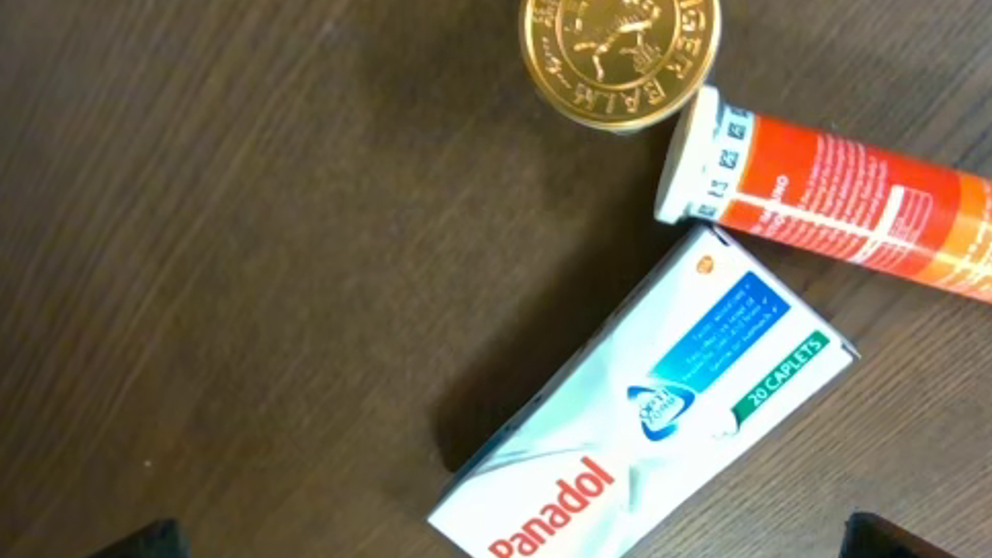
Judging by the camera image, is 'the gripper is not to the left of the orange tube' false or true?
[A] false [B] true
-> A
If the wrist turned the camera away from the white cap at (679,191), would it be turning left or right?
[A] left [B] right
-> A
Suppose the right side of the image were blacked out. Would the part of the box at (712,353) be hidden?
[A] yes [B] no
-> A
After rotating the frame by 180°, which direction from the white cap at (679,191), left or right, would you look to find the orange tube?
[A] right [B] left
-> B
